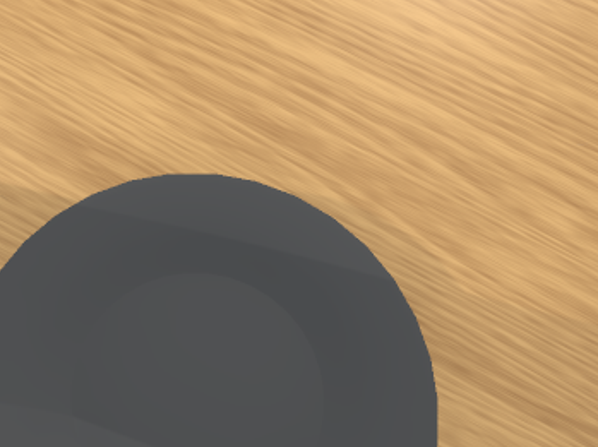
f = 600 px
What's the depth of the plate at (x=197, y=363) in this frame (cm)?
24.7 cm
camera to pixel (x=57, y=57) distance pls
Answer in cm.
24.5 cm
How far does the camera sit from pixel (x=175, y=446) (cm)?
24.7 cm
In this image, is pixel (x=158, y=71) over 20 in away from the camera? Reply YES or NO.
NO
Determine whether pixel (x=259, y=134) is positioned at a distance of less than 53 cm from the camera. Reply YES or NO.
YES
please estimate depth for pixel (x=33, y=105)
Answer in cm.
24.4 cm
